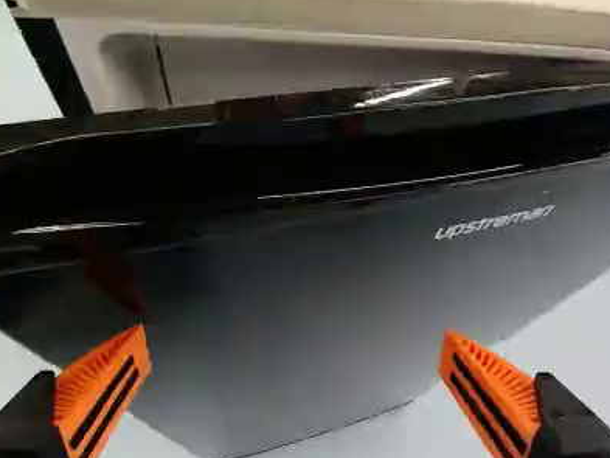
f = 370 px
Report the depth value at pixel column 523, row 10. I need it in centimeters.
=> Roughly 20.7 centimeters.
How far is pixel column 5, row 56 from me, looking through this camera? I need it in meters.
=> Roughly 1.509 meters.
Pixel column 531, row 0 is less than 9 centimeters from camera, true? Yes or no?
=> No.
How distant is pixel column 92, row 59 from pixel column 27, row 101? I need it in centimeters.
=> Roughly 147.2 centimeters.
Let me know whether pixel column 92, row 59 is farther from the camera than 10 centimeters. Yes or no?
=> Yes.
